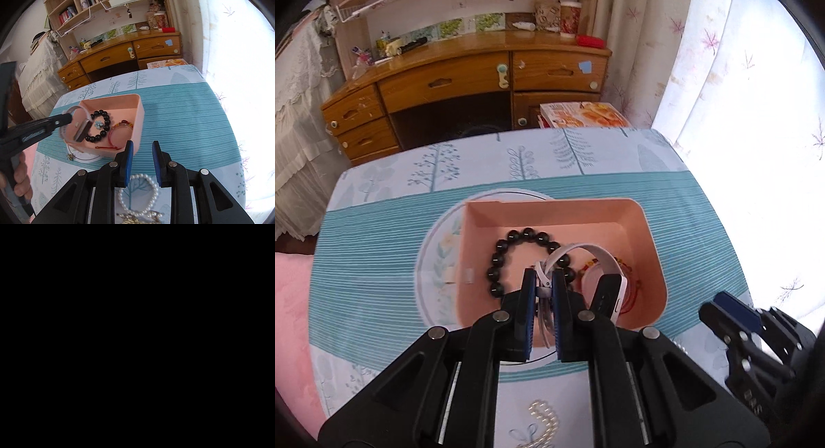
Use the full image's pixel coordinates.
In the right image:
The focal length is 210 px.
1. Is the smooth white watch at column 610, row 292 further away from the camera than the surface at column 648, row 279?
no
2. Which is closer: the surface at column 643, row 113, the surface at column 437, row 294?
the surface at column 437, row 294
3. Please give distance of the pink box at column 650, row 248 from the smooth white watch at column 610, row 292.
82 millimetres
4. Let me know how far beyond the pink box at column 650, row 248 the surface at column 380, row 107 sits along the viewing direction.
350 millimetres
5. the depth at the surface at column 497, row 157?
298 millimetres
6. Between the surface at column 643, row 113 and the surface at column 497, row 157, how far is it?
554 millimetres
